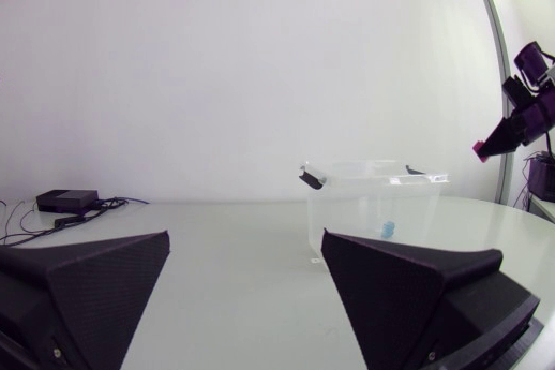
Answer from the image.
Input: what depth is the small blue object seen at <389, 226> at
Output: Its depth is about 379 millimetres.
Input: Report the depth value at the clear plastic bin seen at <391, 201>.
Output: About 365 millimetres.
